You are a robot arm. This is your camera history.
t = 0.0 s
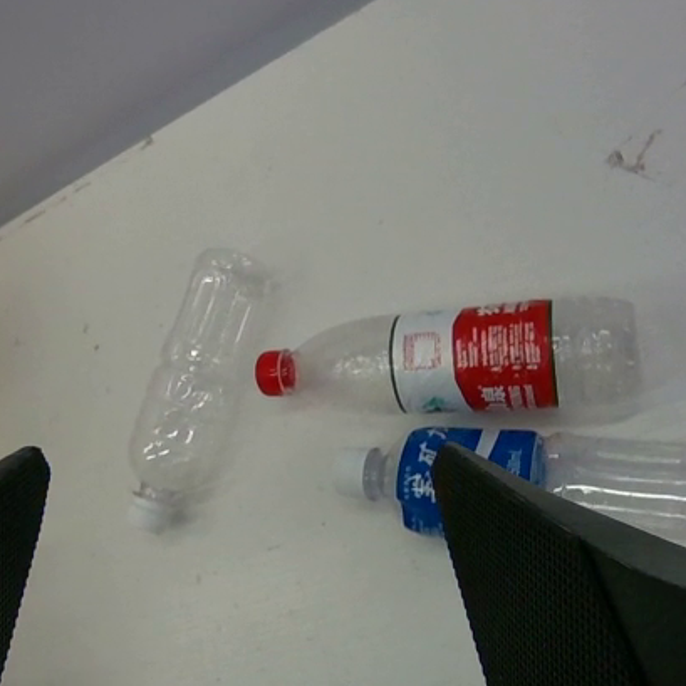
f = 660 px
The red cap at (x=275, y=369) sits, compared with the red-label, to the left in the photo.
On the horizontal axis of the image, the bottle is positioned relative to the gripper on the right.
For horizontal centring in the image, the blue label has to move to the left.
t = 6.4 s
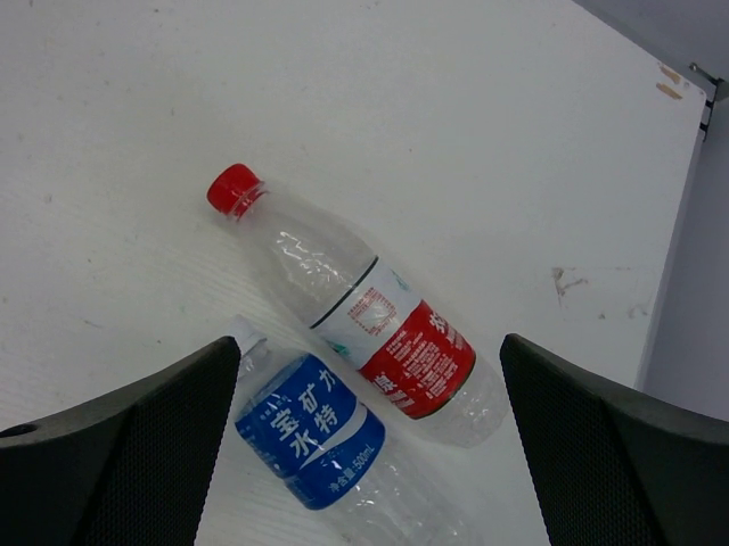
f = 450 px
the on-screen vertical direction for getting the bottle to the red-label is down
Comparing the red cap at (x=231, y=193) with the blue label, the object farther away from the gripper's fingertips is the red cap.
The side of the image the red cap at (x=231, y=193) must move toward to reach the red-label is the right.
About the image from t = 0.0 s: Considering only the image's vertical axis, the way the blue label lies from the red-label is down.
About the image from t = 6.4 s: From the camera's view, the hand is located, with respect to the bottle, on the right.
